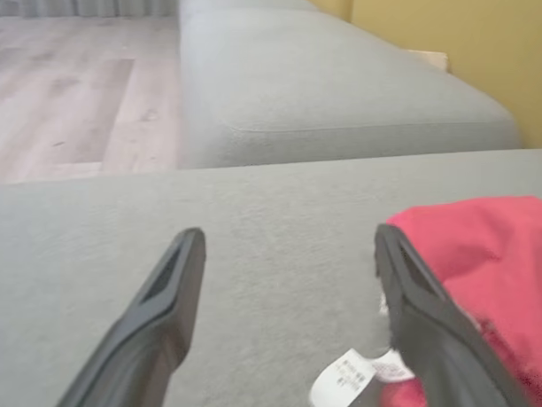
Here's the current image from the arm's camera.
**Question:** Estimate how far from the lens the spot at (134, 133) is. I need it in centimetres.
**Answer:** 147.0

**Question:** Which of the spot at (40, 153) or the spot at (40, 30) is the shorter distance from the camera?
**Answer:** spot at (40, 153)

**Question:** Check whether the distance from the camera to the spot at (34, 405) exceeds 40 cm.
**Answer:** no

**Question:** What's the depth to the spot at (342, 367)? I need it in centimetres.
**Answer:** 21.7

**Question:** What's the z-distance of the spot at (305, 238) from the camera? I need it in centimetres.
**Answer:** 32.8

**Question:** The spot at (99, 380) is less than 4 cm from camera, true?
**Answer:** no

